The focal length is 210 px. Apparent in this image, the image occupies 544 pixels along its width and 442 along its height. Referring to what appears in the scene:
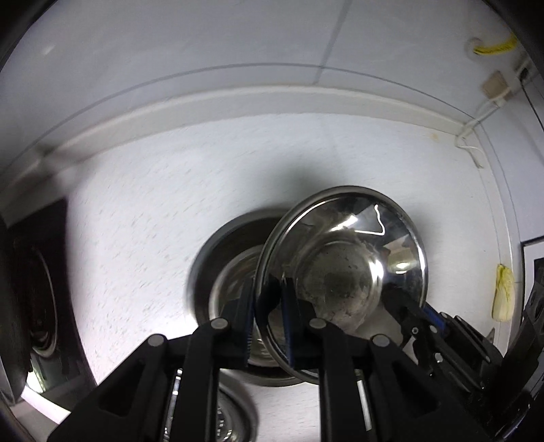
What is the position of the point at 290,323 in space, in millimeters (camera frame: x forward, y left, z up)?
(80, -9, -39)

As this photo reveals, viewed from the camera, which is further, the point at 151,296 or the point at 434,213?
the point at 434,213

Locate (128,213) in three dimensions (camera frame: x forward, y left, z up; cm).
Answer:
(21.0, 16.9, 1.9)

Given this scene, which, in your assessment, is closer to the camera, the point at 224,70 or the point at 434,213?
the point at 224,70

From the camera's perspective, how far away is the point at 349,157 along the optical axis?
263 millimetres

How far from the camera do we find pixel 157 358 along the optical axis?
0.182 feet

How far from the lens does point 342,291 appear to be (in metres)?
0.13

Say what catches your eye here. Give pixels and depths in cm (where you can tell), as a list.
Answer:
- yellow cloth [503, 296]
- shiny steel bowl [343, 269]: 13.2 cm
- white speckled counter [136, 221]: 20.9 cm
- white cable [484, 114]
- larger steel bowl [221, 272]: 19.0 cm

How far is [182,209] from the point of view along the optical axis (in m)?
0.22

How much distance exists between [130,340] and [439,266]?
449 millimetres

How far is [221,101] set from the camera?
242mm

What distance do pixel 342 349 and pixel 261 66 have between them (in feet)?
0.94

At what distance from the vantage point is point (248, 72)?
210mm

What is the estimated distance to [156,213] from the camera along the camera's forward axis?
21.5cm

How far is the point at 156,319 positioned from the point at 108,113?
0.890 feet

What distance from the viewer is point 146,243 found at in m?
0.21

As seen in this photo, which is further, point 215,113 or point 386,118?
point 386,118

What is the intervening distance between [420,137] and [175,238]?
45.4cm
